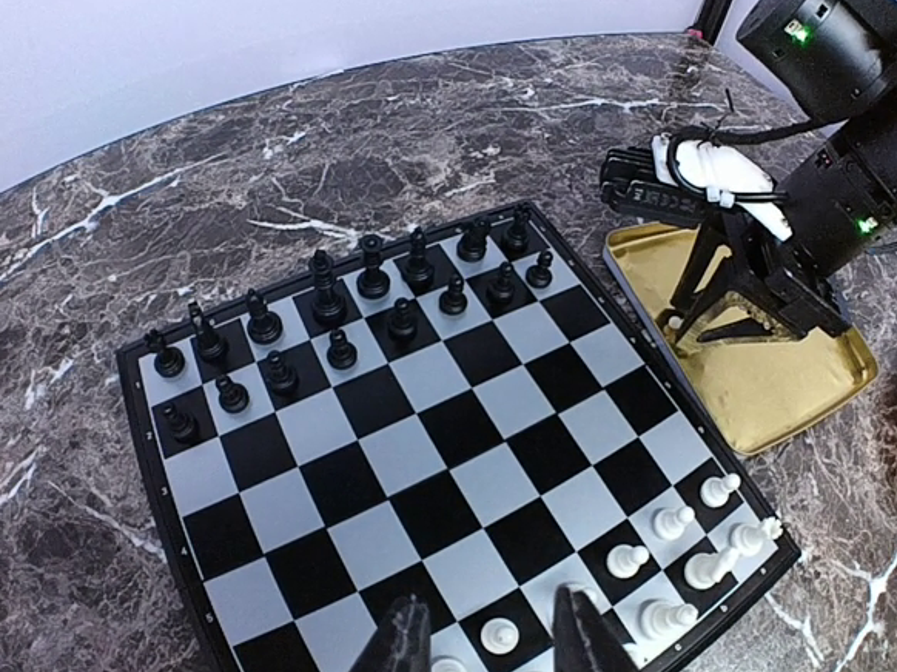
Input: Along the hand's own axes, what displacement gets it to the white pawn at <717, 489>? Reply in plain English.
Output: The fingertips will meet the white pawn at <717, 489> after a gripper-frame move of 117 mm right, 83 mm down and 129 mm forward.
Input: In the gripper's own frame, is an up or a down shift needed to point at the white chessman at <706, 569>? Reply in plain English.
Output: To aim directly at the white chessman at <706, 569>, the end effector must shift, in its own frame, down.
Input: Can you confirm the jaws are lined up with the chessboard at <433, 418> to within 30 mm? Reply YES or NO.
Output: NO
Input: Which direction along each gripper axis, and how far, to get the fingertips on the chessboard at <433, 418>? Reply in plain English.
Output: The TCP reaches the chessboard at <433, 418> after a tool-frame translation of 26 mm left, 54 mm down and 155 mm forward.
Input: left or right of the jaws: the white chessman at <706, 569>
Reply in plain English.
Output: The white chessman at <706, 569> is positioned to the gripper's right.
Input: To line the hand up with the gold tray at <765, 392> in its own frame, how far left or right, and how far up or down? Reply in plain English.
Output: To line the gripper up with the gold tray at <765, 392> in its own frame, it should move 181 mm right and 71 mm down.
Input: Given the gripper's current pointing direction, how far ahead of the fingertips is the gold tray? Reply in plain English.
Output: The gripper's remaining advance to be level with the gold tray is 205 mm.
